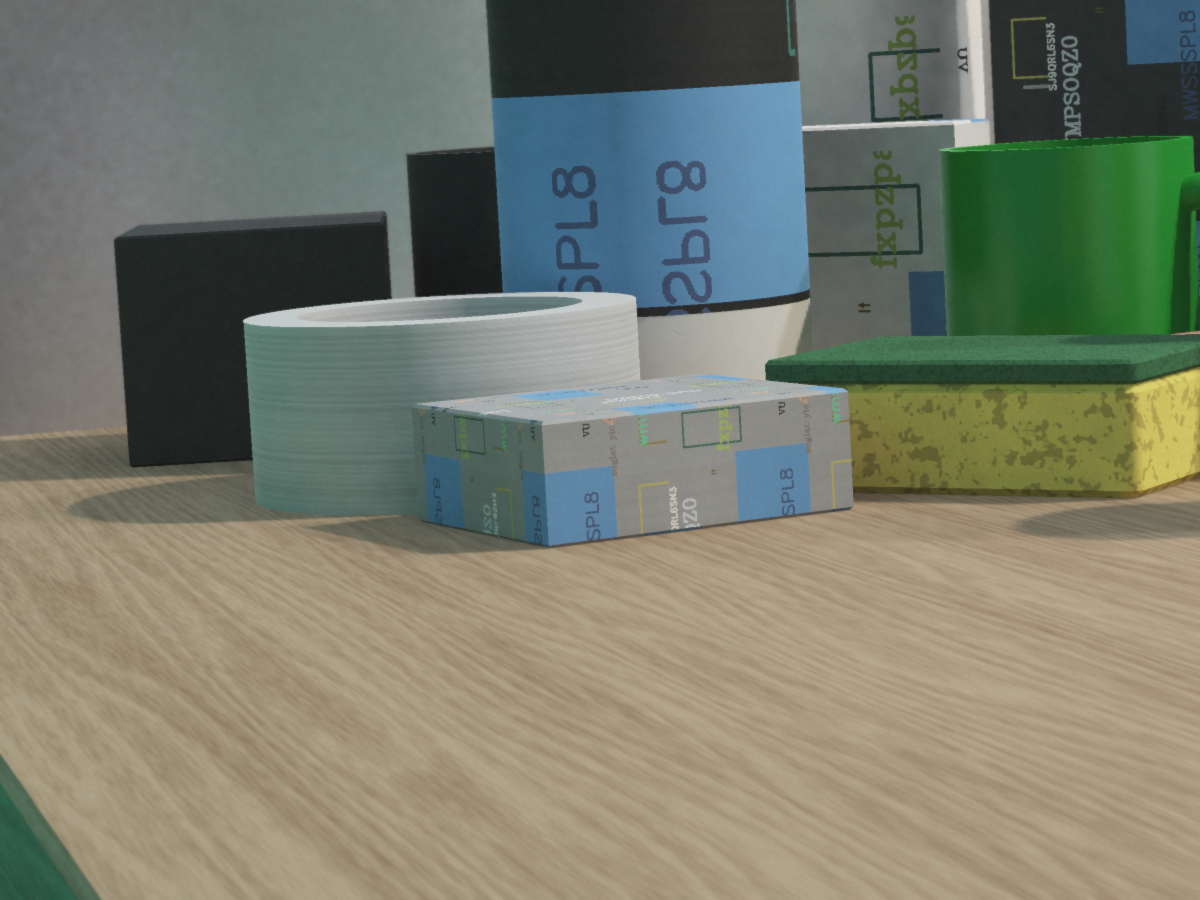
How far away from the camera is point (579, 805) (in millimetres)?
543

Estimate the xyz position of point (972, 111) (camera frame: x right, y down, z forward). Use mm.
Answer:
(121, -110, 1169)

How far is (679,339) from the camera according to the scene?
0.989 meters

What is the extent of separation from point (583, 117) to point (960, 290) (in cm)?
11.6

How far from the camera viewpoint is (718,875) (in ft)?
1.613

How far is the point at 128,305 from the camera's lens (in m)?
1.045

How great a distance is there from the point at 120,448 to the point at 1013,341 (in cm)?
31.7

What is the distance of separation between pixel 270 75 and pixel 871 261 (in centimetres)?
356.2

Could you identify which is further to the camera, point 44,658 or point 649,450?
point 649,450

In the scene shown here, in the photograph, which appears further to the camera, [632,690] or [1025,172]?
[1025,172]

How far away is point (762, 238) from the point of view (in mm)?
998

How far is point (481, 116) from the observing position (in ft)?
15.105

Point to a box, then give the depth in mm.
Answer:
(206,309), 1046 mm

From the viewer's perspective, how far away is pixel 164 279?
104.5 centimetres

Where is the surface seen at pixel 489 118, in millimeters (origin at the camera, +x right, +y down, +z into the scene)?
(-142, -425, 4605)

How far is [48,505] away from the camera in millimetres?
968

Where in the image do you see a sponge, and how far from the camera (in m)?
(1014, 412), 0.869 m

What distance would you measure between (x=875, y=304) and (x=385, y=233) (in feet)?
0.492

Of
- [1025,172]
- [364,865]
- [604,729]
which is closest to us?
[364,865]
